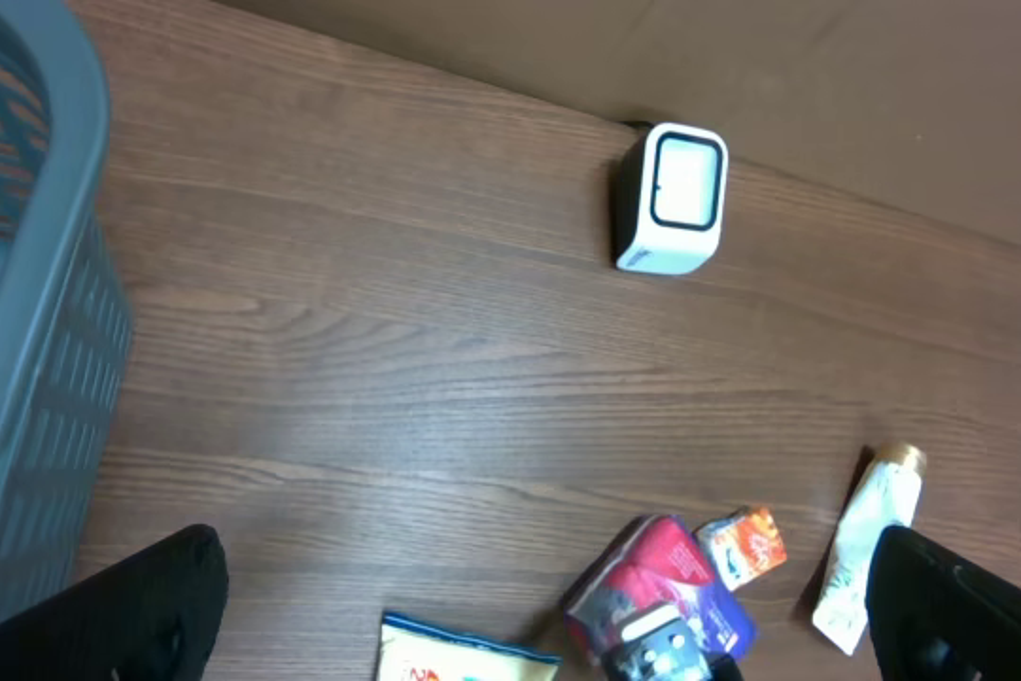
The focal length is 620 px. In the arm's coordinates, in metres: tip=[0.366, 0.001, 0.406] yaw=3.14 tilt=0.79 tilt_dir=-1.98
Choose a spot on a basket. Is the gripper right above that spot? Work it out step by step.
Basket: pixel (27, 296)
Where the gripper would land: (331, 508)
Offset right in the image: about -0.122 m
Offset up in the image: about 0.072 m
Image right, in the arm's axes = (cos(yaw), sin(yaw)) = (cos(3.14), sin(3.14)) = (-1.000, 0.002)
Image up, in the arm's axes = (-sin(yaw), cos(yaw)) = (-0.002, -1.000)
Move = offset right * image right + offset up * image up = -0.122 * (-1.000, 0.002) + 0.072 * (-0.002, -1.000) = (0.122, -0.072) m
New position = tip + move = (0.366, 0.001) + (0.122, -0.072) = (0.488, -0.071) m
Distance to move = sqrt(0.122^2 + (-0.072)^2) = 0.142 m
Lined up (within 0.02 m)? 0.142 >= 0.02, so no
